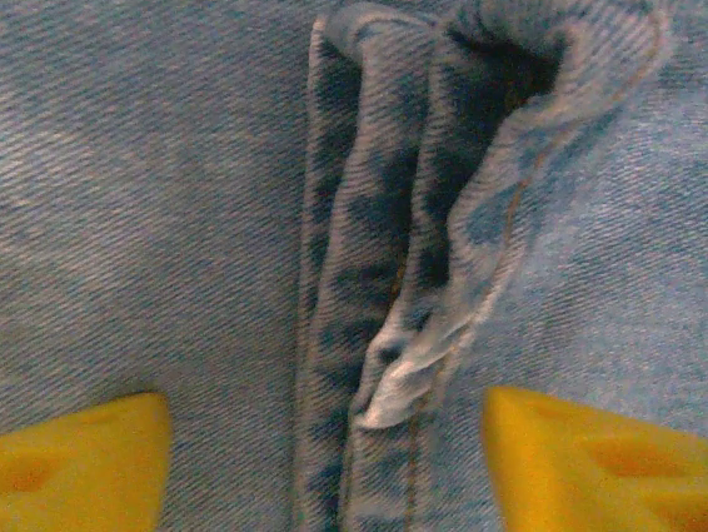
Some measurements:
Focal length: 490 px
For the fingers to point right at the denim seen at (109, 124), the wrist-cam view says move up.
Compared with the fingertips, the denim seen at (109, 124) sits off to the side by 4 cm to the left.
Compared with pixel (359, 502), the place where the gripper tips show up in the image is higher.
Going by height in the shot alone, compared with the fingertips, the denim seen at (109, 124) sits higher.
